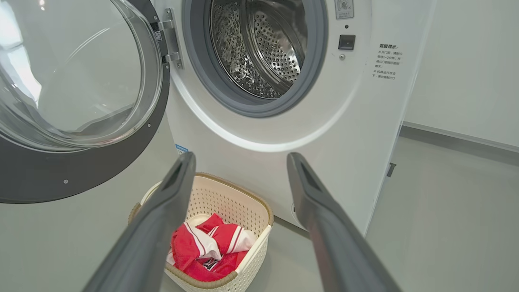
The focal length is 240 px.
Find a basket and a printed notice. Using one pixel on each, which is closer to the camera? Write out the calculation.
Basket: at (218, 196), depth ~ 59.5 cm
Printed notice: at (389, 57), depth ~ 29.9 cm
Depths: 29.9 < 59.5
Answer: printed notice
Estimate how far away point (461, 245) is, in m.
0.53
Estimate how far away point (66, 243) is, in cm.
63.9
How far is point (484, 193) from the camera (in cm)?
64.5
